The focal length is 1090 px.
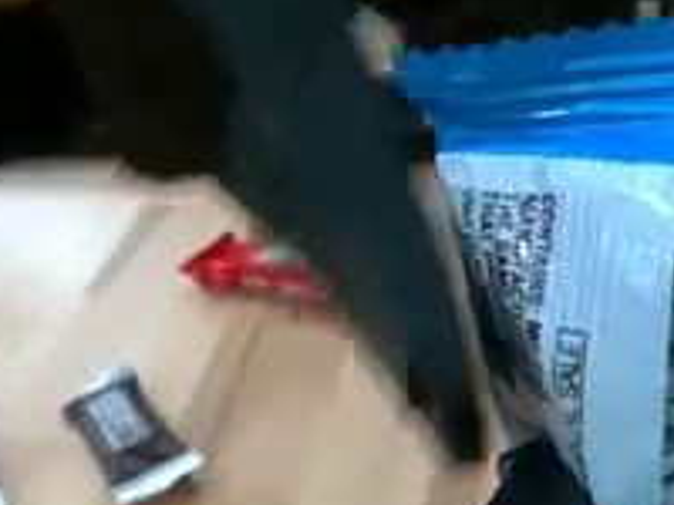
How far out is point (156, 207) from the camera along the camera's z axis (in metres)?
0.583

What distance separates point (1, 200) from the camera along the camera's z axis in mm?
611

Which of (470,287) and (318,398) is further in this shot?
(318,398)

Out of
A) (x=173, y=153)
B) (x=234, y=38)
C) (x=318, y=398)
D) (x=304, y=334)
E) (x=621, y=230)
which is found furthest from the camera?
(x=304, y=334)

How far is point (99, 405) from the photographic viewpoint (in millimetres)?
430

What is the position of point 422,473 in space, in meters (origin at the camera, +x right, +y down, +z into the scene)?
(0.031, 0.078, 0.384)

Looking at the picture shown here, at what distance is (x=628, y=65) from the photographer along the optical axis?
0.094 meters

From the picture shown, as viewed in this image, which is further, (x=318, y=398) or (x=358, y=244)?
(x=318, y=398)

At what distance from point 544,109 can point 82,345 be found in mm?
408

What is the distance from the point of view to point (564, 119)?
0.097m

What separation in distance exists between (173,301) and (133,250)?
0.055m

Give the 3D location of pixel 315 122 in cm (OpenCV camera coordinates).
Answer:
(-0.2, -1.2, 10.8)

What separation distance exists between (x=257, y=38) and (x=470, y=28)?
6.1 centimetres

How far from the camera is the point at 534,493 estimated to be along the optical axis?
91 millimetres

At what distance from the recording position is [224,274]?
0.500m

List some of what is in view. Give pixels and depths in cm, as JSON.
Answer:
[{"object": "blue-and-white wrapped candy", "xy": [594, 247], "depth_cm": 9.0}]

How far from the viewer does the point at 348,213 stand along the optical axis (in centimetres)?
10.3
